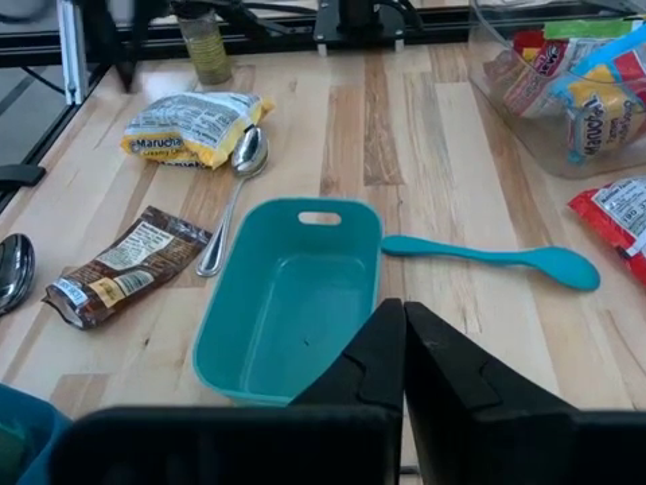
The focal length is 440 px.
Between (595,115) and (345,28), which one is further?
(345,28)

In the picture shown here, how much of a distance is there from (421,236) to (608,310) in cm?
15.6

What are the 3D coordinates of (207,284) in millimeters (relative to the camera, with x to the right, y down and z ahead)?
(-94, 35, 373)

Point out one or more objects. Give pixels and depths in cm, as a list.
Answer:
- teal bin [291,303]: 34.5 cm
- spatula [491,256]: 34.6 cm

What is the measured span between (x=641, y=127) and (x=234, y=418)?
445 mm

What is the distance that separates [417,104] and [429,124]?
4.3cm

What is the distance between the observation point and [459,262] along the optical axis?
1.163 ft

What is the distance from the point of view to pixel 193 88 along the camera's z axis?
1.934 feet

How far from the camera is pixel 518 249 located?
13.96 inches

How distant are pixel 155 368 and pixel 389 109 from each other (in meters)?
0.366

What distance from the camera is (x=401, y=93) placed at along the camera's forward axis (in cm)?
53.0

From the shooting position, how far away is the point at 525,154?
43.2 centimetres

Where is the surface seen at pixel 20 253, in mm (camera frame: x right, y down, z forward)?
(-250, 10, 386)

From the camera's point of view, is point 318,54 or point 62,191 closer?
point 62,191

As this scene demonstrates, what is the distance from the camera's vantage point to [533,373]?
11.25 inches

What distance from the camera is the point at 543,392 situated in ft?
0.195

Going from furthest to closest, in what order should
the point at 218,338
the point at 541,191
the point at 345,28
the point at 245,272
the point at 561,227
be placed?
the point at 345,28, the point at 541,191, the point at 561,227, the point at 245,272, the point at 218,338

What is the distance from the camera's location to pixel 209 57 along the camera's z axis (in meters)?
0.565
